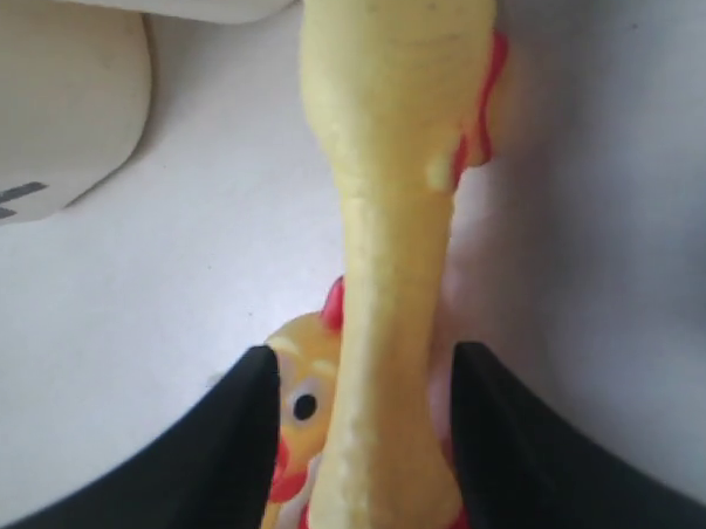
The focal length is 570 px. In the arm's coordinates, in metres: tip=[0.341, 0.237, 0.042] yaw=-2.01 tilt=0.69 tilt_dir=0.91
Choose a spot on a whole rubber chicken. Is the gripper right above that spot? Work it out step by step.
Whole rubber chicken: pixel (402, 56)
Where the gripper would land: (413, 356)
Error right in the picture ≈ -0.003 m
Error up in the picture ≈ 0.067 m
Picture right, in the arm's axes = (cos(yaw), sin(yaw)) = (cos(-2.01), sin(-2.01)) = (-0.425, -0.905)
Picture up, in the arm's axes = (-sin(yaw), cos(yaw)) = (0.905, -0.425)
Move = error right × picture right + error up × picture up = -0.003 × (-0.425, -0.905) + 0.067 × (0.905, -0.425) = (0.062, -0.026) m
Goal = tip + move = (0.341, 0.237) + (0.062, -0.026) = (0.403, 0.211) m
Distance to move = √(0.062² + (-0.026)²) = 0.067 m
Lined up (within 0.02 m)? 0.067 ≥ 0.02, so no
